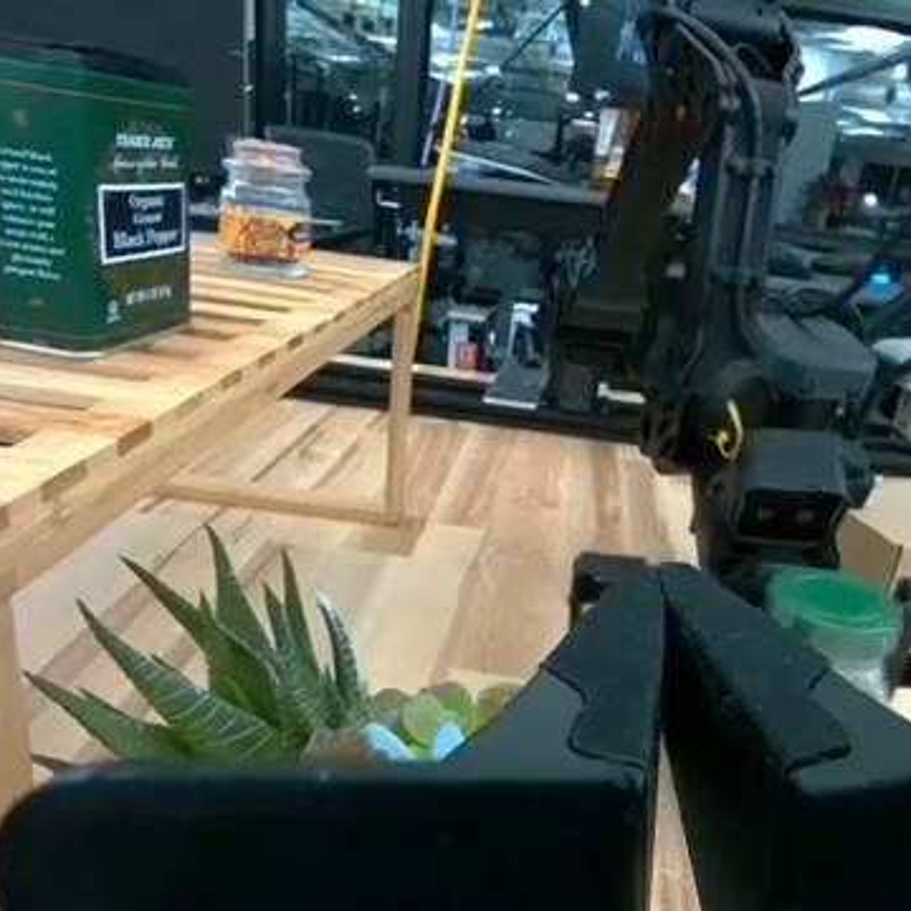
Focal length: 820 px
Operator: In the camera image, with column numbers increasing rightward, does the jar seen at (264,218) have a larger or smaller column number than the gripper?
Robot: Smaller
Operator: To centre the plant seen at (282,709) in view, should the wrist camera pan left or right?
Robot: Left
Operator: If the plant slid sideways at a constant speed, which way, left or right, would get it out of the photo sooner?
Robot: Left
Operator: If the items were numbered upward starting from the bottom of the picture, which of the jar or the plant gets the larger number?
Robot: The jar
Operator: With y measured upward from the image's bottom edge, which of the jar or the plant comes first when sorting by y ascending?
Robot: The plant
